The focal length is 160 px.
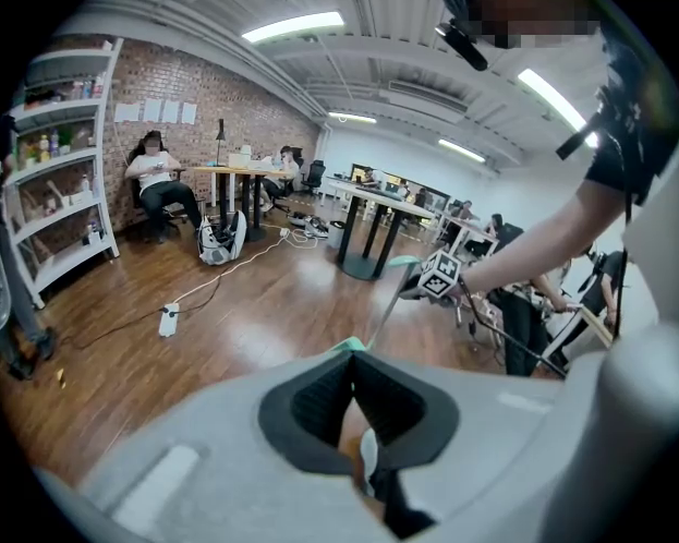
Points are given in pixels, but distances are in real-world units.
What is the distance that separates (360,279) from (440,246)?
275.5 cm

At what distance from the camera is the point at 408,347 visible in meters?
0.93

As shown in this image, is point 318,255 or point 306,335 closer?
point 306,335

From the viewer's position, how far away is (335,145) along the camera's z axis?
4.45 m

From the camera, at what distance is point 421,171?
13.169ft

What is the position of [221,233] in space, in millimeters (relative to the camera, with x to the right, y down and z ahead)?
(-902, -287, 1098)

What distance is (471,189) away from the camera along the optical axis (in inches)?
144.50

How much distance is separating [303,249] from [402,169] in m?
4.31

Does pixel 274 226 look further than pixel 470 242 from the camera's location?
No

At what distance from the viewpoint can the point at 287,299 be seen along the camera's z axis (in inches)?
41.98

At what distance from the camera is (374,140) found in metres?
4.04

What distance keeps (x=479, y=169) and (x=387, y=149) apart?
2.62 metres

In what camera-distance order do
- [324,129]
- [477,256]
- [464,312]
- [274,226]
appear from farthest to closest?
[324,129]
[477,256]
[274,226]
[464,312]

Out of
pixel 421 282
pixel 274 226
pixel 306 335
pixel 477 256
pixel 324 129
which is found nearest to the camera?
pixel 421 282

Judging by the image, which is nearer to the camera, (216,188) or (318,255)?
(318,255)

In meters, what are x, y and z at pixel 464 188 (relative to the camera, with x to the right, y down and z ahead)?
(3.585, -2.404, 3.733)

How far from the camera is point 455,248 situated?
7.612 feet

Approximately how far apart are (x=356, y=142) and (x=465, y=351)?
5593mm

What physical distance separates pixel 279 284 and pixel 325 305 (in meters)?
0.38

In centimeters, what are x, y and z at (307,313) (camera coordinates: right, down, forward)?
(-19.9, 26.5, 101.2)

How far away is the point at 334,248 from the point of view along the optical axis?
190.3 cm

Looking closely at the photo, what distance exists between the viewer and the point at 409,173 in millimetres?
4170

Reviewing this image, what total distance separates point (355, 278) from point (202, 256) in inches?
49.65
